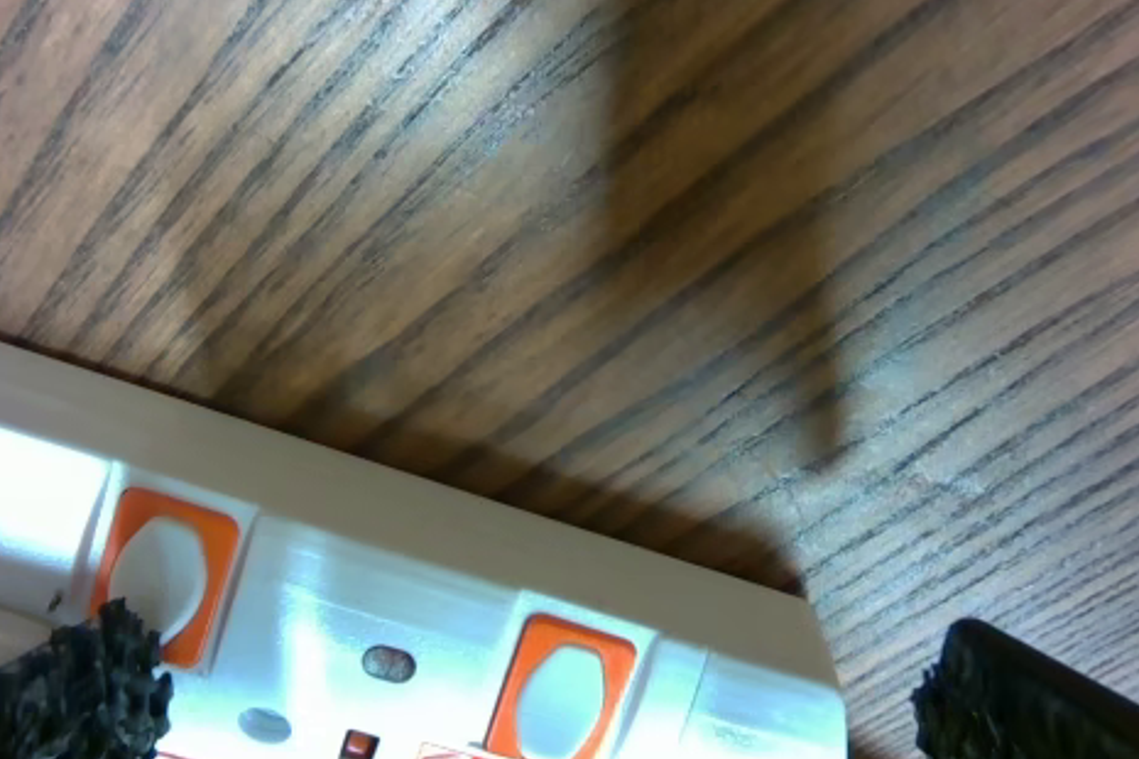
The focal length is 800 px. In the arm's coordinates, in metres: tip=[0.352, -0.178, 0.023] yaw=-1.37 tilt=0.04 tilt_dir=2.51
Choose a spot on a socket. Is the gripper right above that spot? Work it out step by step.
Socket: pixel (341, 571)
Where the gripper would land: (558, 556)
Gap right in the picture ≈ -0.029 m
Gap up in the picture ≈ 0.001 m
Picture right, in the arm's axes = (cos(yaw), sin(yaw)) = (cos(-1.37), sin(-1.37)) = (0.199, -0.980)
Picture up, in the arm's axes = (-sin(yaw), cos(yaw)) = (0.980, 0.199)
Move = gap right · picture right + gap up · picture up = -0.029 · (0.199, -0.980) + 0.001 · (0.980, 0.199) = (-0.005, 0.029) m
Target = tip + move = (0.352, -0.178) + (-0.005, 0.029) = (0.347, -0.149) m
Distance to move = √((-0.005)² + 0.029²) = 0.029 m
Lined up (within 0.02 m)? 0.029 ≥ 0.02, so no
